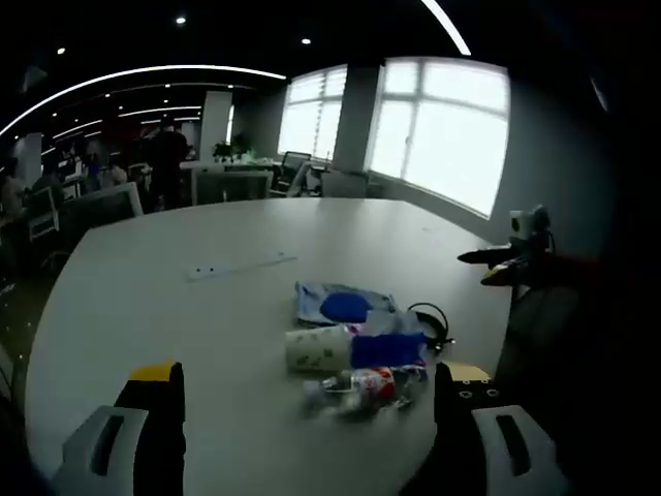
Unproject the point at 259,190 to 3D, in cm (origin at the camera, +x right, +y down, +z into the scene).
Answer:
(-36.1, -41.9, 120.3)

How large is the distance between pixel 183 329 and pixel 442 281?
647 millimetres

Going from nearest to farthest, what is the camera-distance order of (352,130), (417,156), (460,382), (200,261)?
(460,382), (200,261), (417,156), (352,130)

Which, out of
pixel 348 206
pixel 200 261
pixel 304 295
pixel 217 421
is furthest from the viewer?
pixel 348 206

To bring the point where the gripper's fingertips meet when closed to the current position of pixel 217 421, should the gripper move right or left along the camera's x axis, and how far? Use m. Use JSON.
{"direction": "left", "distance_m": 0.134}

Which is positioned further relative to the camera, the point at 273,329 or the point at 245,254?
the point at 245,254

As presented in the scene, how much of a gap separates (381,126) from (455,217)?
171.2 cm

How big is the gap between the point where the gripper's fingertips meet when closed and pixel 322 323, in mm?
275

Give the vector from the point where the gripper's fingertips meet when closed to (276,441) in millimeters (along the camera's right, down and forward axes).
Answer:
(-54, 172, 77)

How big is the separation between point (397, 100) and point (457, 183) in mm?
1453

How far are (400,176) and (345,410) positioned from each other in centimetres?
297.0

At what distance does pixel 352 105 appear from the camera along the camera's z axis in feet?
9.150

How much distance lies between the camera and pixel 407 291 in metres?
0.506

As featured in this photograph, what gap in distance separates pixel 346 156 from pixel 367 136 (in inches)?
20.39

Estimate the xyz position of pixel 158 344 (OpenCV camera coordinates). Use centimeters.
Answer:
(-28.3, 14.3, 28.4)

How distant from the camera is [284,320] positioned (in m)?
0.390

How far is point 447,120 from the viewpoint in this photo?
72.45 inches

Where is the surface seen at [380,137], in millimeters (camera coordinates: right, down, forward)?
(865, -1819, 2759)

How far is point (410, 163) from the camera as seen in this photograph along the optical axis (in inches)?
97.92

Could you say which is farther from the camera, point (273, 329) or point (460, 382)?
point (273, 329)

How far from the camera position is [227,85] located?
156.16 inches

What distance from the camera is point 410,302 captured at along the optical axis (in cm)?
47.3

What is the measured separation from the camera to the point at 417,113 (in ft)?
6.984

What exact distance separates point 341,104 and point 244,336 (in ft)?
12.476

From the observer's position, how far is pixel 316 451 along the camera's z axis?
7.75 inches

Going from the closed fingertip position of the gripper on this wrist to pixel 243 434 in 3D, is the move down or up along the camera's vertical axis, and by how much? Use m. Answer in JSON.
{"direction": "down", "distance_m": 0.167}
